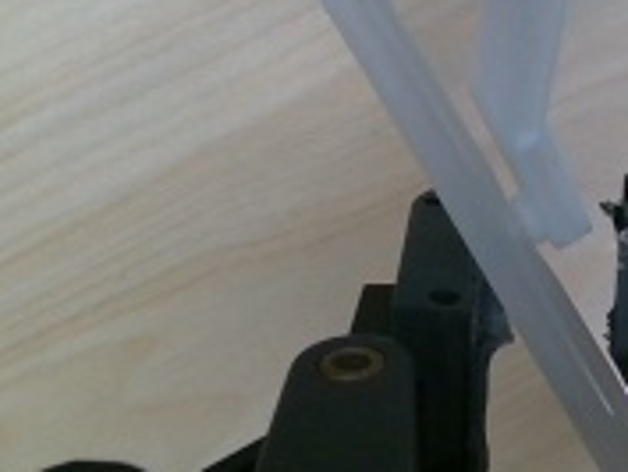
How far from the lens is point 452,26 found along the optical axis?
0.17 metres

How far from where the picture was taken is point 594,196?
0.16 m

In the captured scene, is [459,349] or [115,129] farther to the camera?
[115,129]

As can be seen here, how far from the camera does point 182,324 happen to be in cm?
18.2

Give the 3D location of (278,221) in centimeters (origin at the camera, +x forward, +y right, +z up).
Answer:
(17.8, -0.7, 0.3)

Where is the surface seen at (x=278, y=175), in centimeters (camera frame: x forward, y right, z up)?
(17.8, -0.7, 1.4)

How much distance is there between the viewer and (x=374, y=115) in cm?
17.3

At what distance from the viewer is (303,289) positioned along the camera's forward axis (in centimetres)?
17.7

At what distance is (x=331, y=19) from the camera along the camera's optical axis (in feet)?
0.56

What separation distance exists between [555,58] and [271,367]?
9.4 cm

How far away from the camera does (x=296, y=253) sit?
0.18 m

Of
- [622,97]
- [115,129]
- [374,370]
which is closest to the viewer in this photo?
[374,370]

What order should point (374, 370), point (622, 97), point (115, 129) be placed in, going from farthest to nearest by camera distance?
1. point (115, 129)
2. point (622, 97)
3. point (374, 370)

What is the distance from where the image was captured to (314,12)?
177 millimetres

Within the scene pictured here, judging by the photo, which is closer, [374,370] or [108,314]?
[374,370]

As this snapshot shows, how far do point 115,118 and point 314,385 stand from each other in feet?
0.42

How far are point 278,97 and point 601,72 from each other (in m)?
0.07

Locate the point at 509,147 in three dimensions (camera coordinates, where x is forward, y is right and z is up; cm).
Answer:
(16.6, 4.3, 2.0)

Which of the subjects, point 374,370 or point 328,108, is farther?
point 328,108

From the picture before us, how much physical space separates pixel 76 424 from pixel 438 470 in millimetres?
125

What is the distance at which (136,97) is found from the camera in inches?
7.28

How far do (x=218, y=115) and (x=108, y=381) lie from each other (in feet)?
0.21

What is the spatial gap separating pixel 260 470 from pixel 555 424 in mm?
118
